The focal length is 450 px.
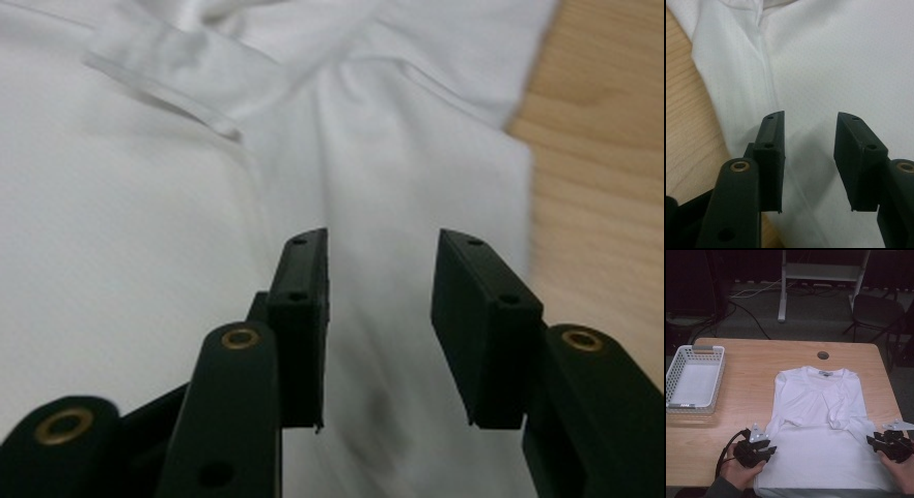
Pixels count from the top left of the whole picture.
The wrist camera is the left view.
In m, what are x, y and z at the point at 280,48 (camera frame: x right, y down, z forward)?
(-0.020, -0.078, 0.176)

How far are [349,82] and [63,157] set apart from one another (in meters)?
0.106

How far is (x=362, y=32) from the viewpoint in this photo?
17.8 cm

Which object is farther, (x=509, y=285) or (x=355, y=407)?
(x=355, y=407)

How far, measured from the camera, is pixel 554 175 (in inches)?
6.04

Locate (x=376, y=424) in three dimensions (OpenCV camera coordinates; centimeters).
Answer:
(1.2, 4.8, 12.2)

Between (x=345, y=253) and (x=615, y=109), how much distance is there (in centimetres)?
11.6

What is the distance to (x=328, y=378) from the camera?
0.127 metres

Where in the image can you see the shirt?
[54,226]

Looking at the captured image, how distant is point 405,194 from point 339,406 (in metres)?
0.071

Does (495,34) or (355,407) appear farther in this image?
(495,34)

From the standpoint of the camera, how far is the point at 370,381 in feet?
0.416

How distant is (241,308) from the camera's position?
5.40 inches

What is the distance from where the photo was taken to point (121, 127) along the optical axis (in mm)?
163

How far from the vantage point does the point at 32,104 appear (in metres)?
0.169

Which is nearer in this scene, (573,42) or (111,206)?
(111,206)

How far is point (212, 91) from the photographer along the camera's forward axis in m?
0.167

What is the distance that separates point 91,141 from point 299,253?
11.4cm
